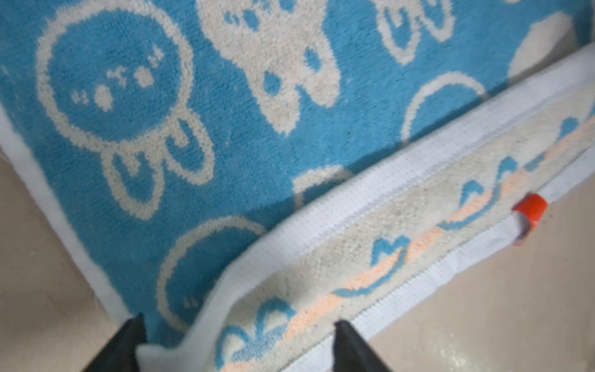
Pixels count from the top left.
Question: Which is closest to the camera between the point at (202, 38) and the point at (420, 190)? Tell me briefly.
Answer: Should be the point at (202, 38).

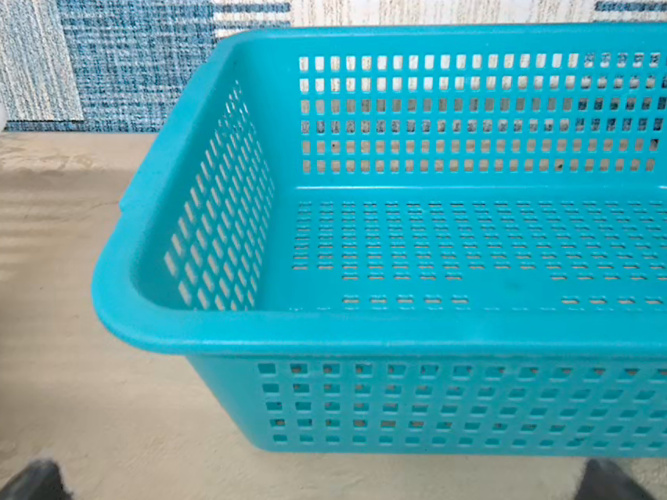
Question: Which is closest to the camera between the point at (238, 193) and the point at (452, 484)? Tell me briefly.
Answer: Should be the point at (452, 484).

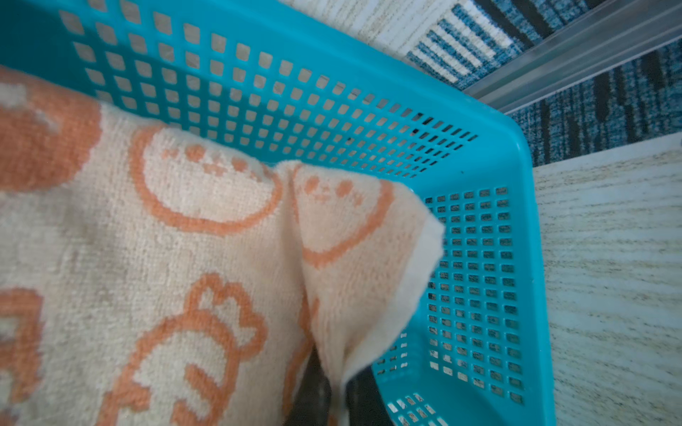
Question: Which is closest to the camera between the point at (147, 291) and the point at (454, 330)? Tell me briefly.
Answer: Should be the point at (147, 291).

